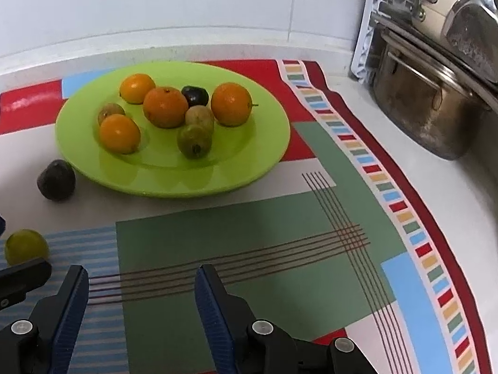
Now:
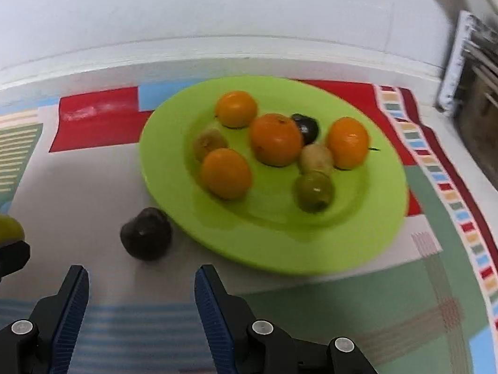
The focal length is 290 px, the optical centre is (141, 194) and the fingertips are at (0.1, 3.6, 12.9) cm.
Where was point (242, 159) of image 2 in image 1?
[131, 121]
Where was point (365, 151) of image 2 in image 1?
[248, 108]
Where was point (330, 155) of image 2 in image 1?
[210, 112]
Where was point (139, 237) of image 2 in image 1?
[47, 182]
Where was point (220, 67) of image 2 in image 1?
[129, 58]
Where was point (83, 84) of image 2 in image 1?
[18, 81]
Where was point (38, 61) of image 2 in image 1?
out of view
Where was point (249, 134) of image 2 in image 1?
[144, 105]
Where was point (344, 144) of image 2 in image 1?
[224, 103]
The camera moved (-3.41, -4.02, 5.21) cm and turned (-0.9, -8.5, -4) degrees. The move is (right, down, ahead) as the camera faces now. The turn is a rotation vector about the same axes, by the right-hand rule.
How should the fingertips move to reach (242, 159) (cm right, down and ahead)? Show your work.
Match in image 1: (131, 121)
Lens distortion: too large to triangulate
Depth ~ 17.3 cm
Right of the camera ~ 6.3 cm
Down from the camera ~ -2.1 cm
From the fingertips = (right, down, depth) - fingertips = (6.3, -2.1, 17.3) - (0.1, 3.6, 12.9) = (6.2, -5.7, 4.4) cm
Between the fingers? no
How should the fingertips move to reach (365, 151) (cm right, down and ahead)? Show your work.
Match in image 1: (248, 108)
Lens distortion: too large to triangulate
Depth ~ 16.4 cm
Right of the camera ~ 16.4 cm
Down from the camera ~ -3.1 cm
From the fingertips = (right, down, depth) - fingertips = (16.4, -3.1, 16.4) - (0.1, 3.6, 12.9) = (16.3, -6.7, 3.5) cm
Between the fingers? no
